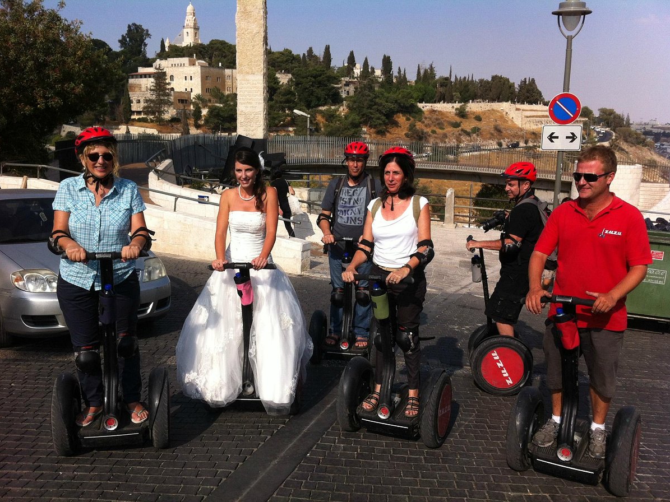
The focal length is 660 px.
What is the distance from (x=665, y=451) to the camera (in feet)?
15.6

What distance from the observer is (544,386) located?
6.16 meters

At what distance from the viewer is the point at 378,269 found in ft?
15.7

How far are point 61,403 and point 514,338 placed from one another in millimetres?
3669

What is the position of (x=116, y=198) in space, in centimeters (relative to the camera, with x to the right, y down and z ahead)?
(-145, -35, 440)

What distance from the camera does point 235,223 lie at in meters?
5.16

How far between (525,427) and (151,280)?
4839mm

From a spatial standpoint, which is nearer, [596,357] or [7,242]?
[596,357]

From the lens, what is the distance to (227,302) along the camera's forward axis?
16.6 ft

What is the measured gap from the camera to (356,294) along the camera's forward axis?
4586 millimetres

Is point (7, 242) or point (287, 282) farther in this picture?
point (7, 242)

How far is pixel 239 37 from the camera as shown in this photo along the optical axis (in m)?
25.9

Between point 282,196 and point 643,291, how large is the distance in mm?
7070

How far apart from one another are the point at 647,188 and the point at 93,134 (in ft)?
107

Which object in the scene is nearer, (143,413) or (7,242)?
(143,413)

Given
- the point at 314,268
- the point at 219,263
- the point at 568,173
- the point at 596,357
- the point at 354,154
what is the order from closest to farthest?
the point at 596,357 → the point at 219,263 → the point at 354,154 → the point at 314,268 → the point at 568,173

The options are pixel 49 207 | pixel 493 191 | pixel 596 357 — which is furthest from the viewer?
pixel 493 191

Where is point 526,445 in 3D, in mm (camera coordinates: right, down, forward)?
(1214, 1234, 4187)

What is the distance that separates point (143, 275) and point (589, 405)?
4846mm

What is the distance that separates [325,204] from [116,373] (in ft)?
10.2

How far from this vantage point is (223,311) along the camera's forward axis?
5047mm

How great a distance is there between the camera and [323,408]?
213 inches

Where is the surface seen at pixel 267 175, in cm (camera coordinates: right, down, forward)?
(-192, -215, 1883)
